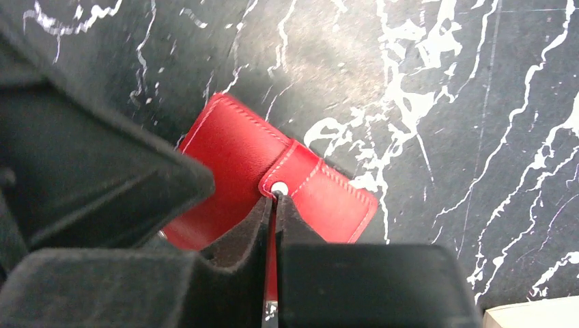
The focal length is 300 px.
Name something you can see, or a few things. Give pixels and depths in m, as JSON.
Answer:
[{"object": "silver stud", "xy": [278, 188], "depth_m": 0.148}]

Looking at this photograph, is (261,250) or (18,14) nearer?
(261,250)

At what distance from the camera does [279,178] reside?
0.485ft

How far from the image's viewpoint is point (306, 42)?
0.150 metres

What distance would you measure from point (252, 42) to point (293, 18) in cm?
2.3

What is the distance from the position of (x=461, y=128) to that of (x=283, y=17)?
4.60 inches

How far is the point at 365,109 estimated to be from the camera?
6.34 inches

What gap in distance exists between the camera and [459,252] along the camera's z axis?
19.1 centimetres

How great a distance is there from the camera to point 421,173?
17.4cm

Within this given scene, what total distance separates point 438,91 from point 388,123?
0.032m

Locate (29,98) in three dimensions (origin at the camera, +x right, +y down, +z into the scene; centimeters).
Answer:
(-6.9, -1.8, 7.7)

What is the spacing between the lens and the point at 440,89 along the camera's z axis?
0.162m

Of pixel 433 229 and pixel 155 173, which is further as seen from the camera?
pixel 433 229

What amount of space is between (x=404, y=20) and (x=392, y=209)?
0.105 meters

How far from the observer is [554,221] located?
19.1cm

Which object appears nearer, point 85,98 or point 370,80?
point 85,98

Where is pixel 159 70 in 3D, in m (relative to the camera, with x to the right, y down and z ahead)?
(-0.065, -0.048, 0.147)

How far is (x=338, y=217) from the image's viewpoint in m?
0.157
